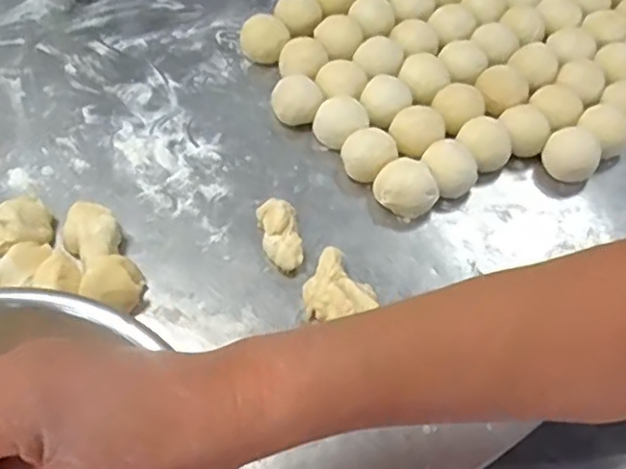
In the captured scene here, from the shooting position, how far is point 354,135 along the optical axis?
20.98 inches

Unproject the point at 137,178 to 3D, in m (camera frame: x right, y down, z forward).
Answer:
(-0.147, -0.047, 0.535)

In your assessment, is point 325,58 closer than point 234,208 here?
No

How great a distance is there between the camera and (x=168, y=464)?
0.25 meters

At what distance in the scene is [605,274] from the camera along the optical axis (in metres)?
0.30

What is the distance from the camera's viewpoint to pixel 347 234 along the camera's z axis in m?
0.51

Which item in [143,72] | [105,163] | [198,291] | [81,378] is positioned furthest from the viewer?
[143,72]

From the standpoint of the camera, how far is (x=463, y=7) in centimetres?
61.9

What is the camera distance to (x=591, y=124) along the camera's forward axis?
558 millimetres

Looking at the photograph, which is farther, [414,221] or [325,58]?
[325,58]

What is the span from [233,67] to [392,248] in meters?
0.24

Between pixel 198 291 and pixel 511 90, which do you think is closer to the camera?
pixel 198 291

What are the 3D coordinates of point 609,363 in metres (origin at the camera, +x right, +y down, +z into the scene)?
(0.133, 0.058, 0.285)

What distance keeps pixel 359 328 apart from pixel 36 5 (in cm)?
53.2

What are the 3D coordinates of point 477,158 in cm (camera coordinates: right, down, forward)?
(13.9, -6.5, 53.8)

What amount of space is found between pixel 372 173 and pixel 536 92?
17.1 cm

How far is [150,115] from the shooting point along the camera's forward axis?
570mm

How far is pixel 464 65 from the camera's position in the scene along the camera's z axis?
58.5 centimetres

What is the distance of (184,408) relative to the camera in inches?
10.05

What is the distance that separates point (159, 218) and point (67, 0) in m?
0.29

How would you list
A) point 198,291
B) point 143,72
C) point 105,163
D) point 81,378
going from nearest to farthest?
point 81,378 < point 198,291 < point 105,163 < point 143,72

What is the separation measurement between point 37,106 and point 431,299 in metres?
0.43

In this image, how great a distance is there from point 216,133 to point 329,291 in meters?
0.19
